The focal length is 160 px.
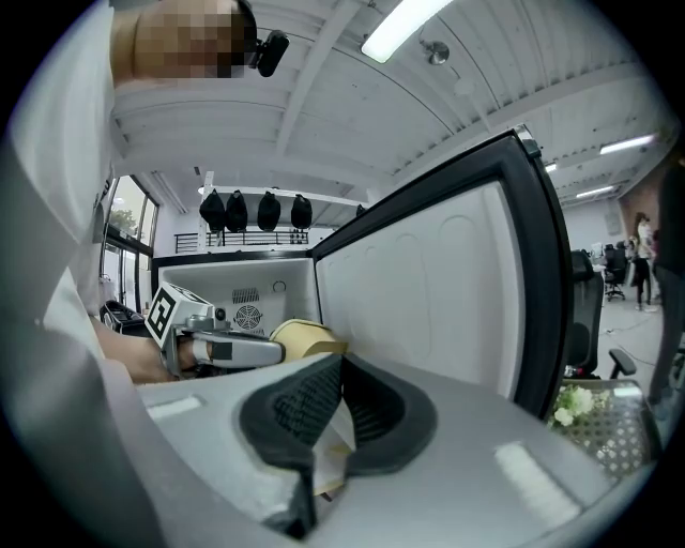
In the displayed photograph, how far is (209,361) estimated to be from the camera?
5.18 inches

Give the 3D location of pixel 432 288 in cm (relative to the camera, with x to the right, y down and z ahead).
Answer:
(9.4, 1.5, 15.6)

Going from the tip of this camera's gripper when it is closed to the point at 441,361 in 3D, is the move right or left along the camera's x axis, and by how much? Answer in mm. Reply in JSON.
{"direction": "right", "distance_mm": 113}

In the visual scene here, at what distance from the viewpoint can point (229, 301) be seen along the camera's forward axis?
0.489m

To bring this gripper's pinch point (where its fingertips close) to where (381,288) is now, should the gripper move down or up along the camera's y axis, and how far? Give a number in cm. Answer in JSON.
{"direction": "up", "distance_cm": 3.2}

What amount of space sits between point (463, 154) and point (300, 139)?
240.3cm

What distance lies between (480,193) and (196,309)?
1.078ft

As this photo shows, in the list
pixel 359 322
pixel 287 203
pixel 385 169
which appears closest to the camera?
pixel 359 322

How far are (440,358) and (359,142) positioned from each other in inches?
103.20

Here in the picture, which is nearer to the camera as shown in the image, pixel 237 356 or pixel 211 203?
pixel 237 356

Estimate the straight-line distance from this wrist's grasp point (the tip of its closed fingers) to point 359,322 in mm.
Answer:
177

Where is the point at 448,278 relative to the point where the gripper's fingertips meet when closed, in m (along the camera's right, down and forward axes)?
(0.109, -0.048, 0.033)

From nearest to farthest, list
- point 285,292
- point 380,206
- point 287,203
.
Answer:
point 380,206 < point 285,292 < point 287,203

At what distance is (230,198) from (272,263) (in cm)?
85.6

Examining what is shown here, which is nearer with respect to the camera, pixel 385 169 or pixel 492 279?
pixel 492 279

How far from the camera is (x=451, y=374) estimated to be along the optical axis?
0.440ft

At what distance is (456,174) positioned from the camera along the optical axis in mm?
112

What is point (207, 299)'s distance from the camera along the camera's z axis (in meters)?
0.448

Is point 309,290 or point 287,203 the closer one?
point 309,290

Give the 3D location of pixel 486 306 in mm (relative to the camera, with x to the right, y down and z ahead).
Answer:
(120, 28, 108)

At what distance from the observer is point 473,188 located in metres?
0.106

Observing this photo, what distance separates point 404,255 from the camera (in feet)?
0.608

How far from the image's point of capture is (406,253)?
0.599ft

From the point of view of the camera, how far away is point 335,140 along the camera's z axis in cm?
183.7

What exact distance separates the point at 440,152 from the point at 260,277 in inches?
114.88

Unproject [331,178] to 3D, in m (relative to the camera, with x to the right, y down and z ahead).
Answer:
(-0.170, -1.387, 2.143)

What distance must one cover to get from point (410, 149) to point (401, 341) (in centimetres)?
292.3
